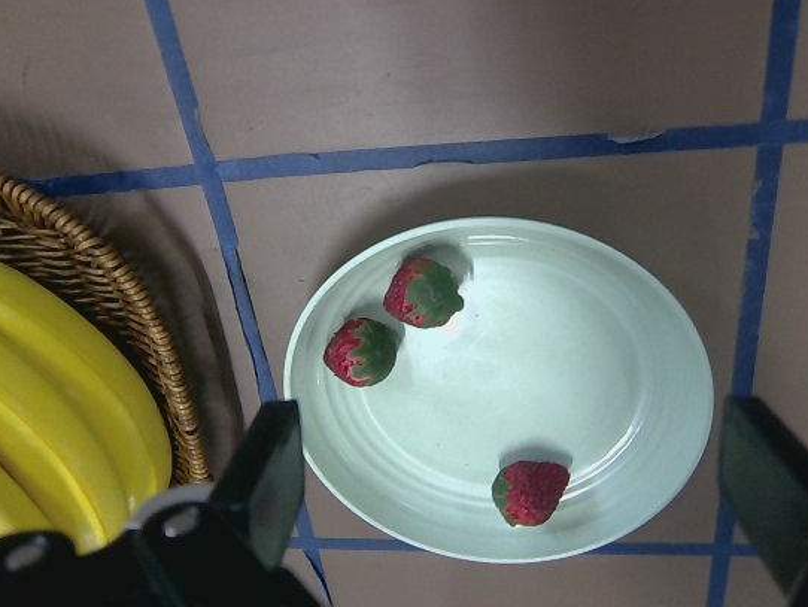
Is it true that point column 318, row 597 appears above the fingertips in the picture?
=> no
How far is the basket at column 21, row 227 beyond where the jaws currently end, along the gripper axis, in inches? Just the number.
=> 6.4
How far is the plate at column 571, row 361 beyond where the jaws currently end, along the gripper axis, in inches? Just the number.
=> 6.4
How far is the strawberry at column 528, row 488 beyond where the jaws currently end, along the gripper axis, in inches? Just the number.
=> 6.5
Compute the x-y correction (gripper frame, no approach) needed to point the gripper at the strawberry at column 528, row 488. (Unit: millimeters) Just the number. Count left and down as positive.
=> (-19, 116)
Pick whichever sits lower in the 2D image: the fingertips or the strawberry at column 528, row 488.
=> the strawberry at column 528, row 488
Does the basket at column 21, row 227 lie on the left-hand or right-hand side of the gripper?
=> left
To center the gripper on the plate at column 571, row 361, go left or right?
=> right
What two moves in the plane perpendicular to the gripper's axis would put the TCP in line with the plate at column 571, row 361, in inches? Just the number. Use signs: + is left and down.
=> (-1.5, 1.9)
